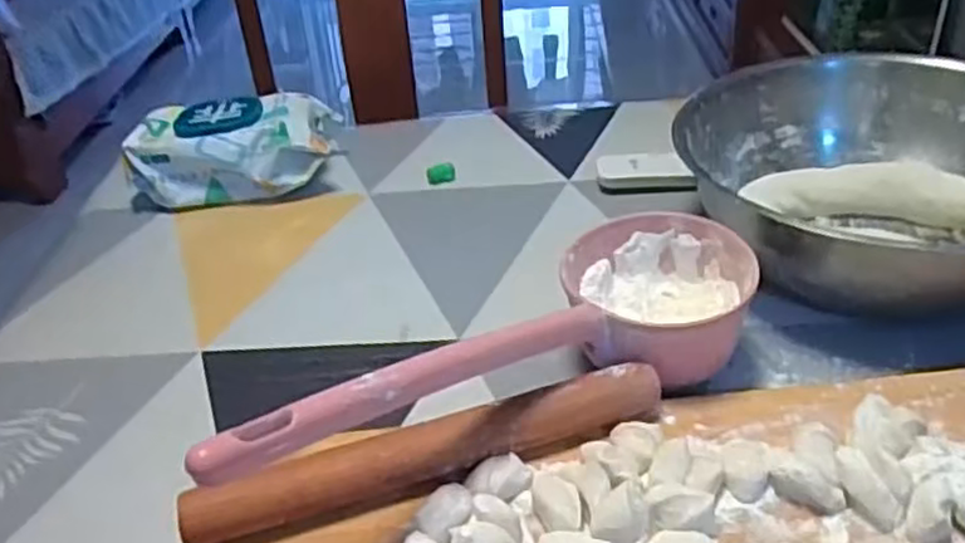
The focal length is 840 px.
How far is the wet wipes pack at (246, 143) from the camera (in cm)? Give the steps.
Edge pixels: (122, 149), (343, 124)
Physical span ~ 21.6 cm
Span in pixels = sqrt((343 - 122)**2 + (149 - 124)**2) = 222 px
Distance from the camera = focal length * physical span / span in pixels = 840 * 21.6 / 222 = 81.7 cm
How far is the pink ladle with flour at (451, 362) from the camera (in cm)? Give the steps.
Edge pixels: (187, 452), (740, 333)
Physical span ~ 30.8 cm
Span in pixels = sqrt((740 - 187)**2 + (452 - 333)**2) = 566 px
Distance from the camera = focal length * physical span / span in pixels = 840 * 30.8 / 566 = 45.7 cm
